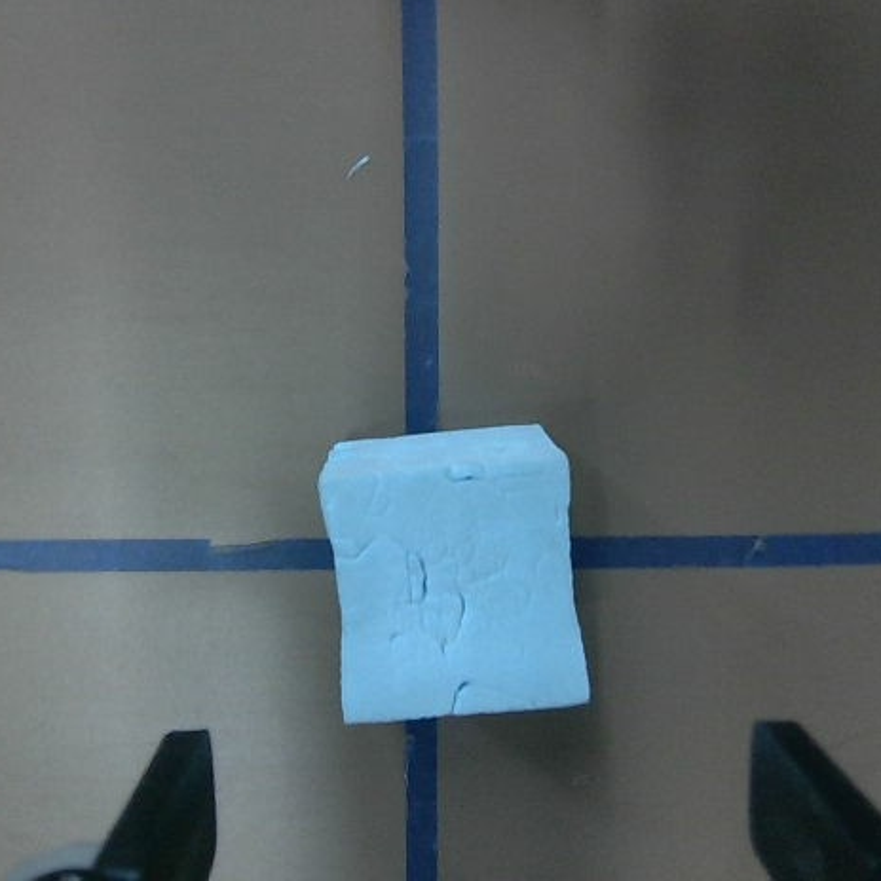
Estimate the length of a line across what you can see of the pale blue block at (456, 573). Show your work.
Actual size ~ 5.4 cm
Edge pixels: (339, 584), (568, 563)
Size in pixels = sqrt((568 - 339)**2 + (584 - 563)**2) = 230 px
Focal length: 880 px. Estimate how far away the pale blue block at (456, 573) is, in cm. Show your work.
Distance = focal length * actual size / size in pixels = 880 * 5.4 / 230 = 20.7 cm
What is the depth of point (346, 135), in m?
0.252
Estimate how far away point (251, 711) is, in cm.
27.5
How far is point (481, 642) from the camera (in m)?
0.208
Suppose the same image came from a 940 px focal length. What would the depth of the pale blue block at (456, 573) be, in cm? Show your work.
Distance = focal length * actual size / size in pixels = 940 * 5.4 / 230 = 22.1 cm
